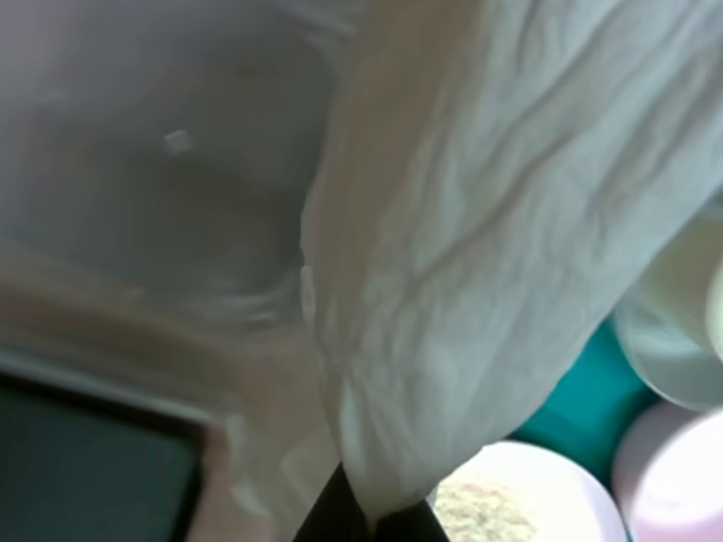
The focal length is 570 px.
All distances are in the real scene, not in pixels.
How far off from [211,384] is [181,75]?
16.6 cm

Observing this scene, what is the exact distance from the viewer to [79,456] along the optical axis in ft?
1.06

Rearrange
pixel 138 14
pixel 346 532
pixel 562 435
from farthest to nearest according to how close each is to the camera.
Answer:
pixel 562 435 → pixel 138 14 → pixel 346 532

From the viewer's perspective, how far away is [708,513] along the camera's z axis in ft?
1.12

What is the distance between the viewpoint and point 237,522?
13.38 inches

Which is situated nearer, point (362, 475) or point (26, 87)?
point (362, 475)

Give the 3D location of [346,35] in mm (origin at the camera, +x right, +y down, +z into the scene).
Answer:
(-7, -118, 287)

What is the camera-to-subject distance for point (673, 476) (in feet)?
1.11

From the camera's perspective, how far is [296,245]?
1.008ft

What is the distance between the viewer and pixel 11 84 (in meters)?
0.28

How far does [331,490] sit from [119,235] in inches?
10.16

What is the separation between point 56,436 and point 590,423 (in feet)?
1.03

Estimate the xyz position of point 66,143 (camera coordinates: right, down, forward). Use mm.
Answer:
(-149, -65, 290)

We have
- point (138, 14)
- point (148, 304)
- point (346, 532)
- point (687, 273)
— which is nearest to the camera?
point (346, 532)

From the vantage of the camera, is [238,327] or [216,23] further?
[238,327]

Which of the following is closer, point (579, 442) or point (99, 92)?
point (99, 92)

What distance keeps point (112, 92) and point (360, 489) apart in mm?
270

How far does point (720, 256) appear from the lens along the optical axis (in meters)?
0.23

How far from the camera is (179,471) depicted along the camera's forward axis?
32.9 centimetres

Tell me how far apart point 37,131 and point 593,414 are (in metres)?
0.35

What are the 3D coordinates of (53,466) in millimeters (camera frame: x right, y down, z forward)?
(-178, 113, 324)

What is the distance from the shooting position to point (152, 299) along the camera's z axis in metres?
0.31

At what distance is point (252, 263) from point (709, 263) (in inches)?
8.64
